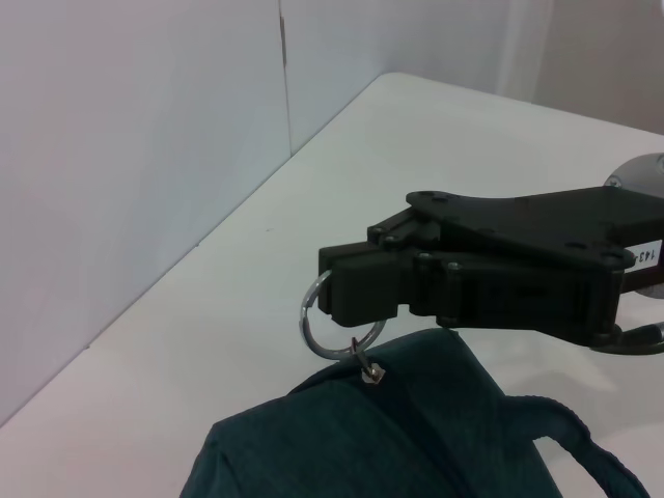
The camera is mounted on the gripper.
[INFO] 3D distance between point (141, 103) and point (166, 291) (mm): 163
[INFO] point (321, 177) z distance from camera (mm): 633
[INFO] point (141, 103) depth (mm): 434
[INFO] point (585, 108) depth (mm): 1307
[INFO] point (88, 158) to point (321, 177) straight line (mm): 266
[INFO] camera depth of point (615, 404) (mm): 443
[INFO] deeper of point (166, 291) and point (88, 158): point (166, 291)
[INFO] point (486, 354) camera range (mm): 475
